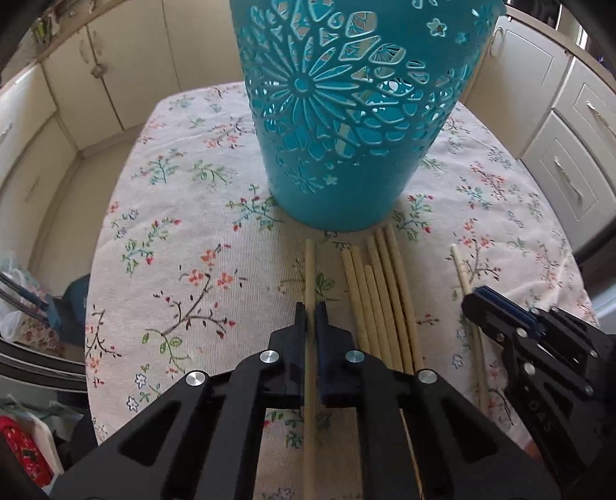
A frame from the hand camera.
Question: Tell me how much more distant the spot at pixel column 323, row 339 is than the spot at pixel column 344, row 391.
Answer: 2.5 cm

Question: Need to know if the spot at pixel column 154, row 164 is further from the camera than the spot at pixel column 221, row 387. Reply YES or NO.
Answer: YES

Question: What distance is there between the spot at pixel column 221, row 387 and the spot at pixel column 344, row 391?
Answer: 4.2 cm

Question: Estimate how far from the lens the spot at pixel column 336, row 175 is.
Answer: 10.6 cm

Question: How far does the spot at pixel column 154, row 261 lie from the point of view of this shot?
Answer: 13.5 cm

